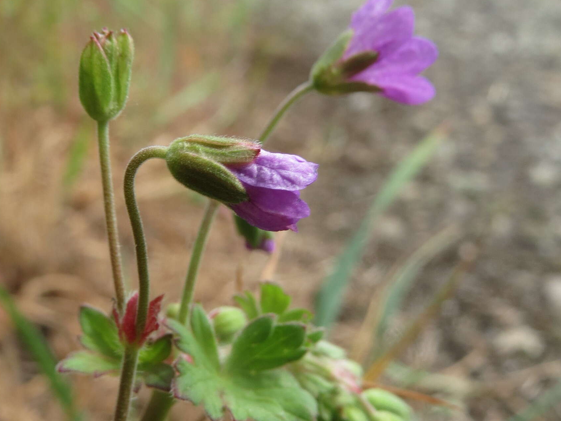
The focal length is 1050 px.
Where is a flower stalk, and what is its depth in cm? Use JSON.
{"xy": [110, 212], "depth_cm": 7.8}
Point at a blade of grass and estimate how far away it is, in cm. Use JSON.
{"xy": [364, 231], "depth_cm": 14.3}
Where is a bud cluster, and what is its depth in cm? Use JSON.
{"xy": [355, 401], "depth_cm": 8.6}
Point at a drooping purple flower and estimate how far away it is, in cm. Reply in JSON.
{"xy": [391, 50], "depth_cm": 9.2}
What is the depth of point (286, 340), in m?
0.081
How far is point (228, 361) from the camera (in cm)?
8.3
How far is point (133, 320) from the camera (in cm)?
7.6
